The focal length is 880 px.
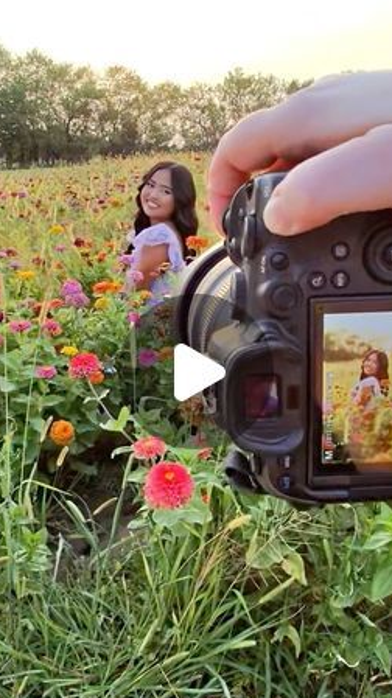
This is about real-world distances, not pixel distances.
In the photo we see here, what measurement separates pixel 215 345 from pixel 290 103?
0.13 metres

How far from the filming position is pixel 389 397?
39 centimetres

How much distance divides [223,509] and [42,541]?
0.70 feet

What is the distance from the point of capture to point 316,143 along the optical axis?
13.4 inches

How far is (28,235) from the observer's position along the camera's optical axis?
6.42ft

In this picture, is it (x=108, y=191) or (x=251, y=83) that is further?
(x=108, y=191)

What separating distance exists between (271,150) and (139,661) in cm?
72

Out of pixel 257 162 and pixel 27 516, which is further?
pixel 27 516

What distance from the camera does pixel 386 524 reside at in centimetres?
90

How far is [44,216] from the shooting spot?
1.98m

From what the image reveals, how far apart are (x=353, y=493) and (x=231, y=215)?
14 centimetres

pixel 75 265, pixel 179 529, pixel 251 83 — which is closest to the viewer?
pixel 179 529

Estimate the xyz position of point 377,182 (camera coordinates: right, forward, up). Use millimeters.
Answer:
(64, 312, 59)

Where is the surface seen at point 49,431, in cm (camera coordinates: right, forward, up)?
(-22, 132, -12)

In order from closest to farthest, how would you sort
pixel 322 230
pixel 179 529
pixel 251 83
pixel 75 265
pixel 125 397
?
pixel 322 230, pixel 179 529, pixel 251 83, pixel 125 397, pixel 75 265

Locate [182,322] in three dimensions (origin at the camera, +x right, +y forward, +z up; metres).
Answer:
(-0.01, 0.52, 0.02)

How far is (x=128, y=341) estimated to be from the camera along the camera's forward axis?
155 cm

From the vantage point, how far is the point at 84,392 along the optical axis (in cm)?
136

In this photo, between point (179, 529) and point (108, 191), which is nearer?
point (179, 529)

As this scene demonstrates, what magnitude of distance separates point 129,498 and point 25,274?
0.49 meters

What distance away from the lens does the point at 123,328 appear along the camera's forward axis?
5.06 feet

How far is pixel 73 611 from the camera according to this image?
3.34ft

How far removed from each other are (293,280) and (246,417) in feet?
0.22
